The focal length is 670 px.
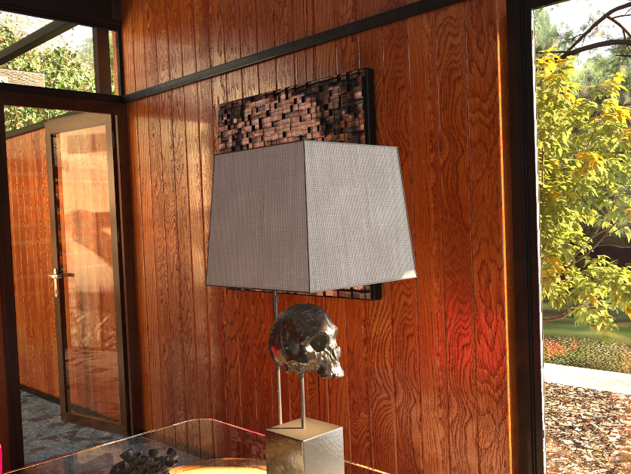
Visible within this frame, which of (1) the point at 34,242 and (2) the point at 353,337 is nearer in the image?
(2) the point at 353,337

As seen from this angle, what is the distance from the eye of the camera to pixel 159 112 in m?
3.60

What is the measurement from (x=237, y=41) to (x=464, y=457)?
6.68ft

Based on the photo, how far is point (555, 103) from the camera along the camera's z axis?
2.12 meters

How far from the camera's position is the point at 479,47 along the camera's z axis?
7.26 ft

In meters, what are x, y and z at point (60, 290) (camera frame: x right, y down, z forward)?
(-1.61, 0.34, 4.22)

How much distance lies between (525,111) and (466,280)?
0.59 metres

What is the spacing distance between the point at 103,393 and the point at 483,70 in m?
2.98

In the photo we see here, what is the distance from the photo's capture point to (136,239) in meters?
3.84

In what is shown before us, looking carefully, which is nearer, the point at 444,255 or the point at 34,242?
the point at 444,255

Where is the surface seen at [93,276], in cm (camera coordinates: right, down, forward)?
(-134, 24, 403)

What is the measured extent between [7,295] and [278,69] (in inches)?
70.1

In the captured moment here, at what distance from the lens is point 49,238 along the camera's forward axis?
4677 mm

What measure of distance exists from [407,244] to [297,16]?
5.65ft

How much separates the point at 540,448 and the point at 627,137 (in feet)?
3.38

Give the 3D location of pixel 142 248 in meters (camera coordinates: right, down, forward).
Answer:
(-0.98, 0.07, 3.79)

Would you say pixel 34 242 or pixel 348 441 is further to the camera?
pixel 34 242

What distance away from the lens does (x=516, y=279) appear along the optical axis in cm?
222

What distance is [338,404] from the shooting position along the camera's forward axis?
2.75 meters

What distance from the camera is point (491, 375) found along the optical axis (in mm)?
2232

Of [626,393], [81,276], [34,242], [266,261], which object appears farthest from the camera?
[34,242]

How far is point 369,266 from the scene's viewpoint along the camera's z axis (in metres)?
1.31

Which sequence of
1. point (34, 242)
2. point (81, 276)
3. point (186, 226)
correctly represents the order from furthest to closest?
point (34, 242) → point (81, 276) → point (186, 226)
